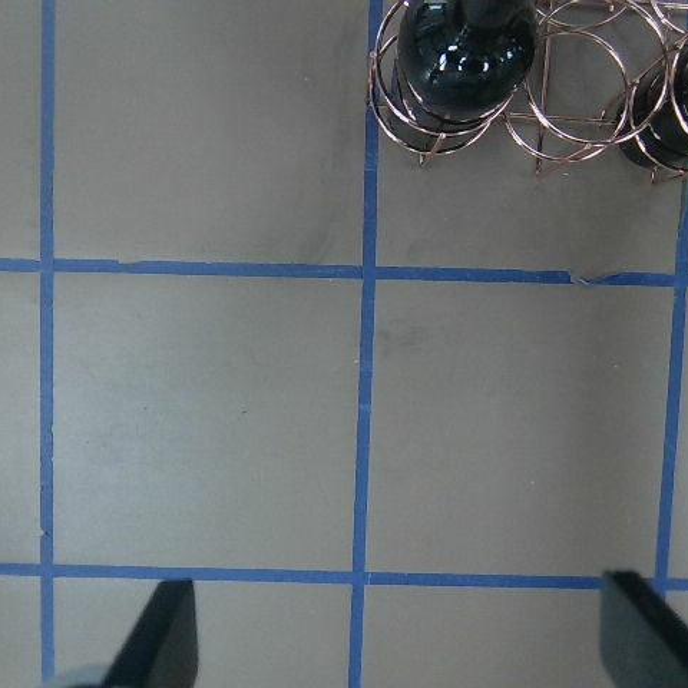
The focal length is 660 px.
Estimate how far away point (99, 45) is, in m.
0.49
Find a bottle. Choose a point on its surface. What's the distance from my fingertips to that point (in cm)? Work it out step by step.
Where the fingertips would meet: pixel (394, 588), depth ≈ 16.0 cm
Bottle: pixel (463, 50), depth ≈ 31.5 cm
Ahead = object depth - fingertip depth = 31.5 - 16.0 = 15.5 cm
Right of the fingertips ≈ 4.3 cm
Down from the fingertips ≈ -19.8 cm
Distance = √(ahead² + right² + down²) = √(15.5² + 4.3² + (-19.8)²) = 25.5 cm
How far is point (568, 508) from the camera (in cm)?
51.7
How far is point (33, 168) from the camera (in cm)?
49.6
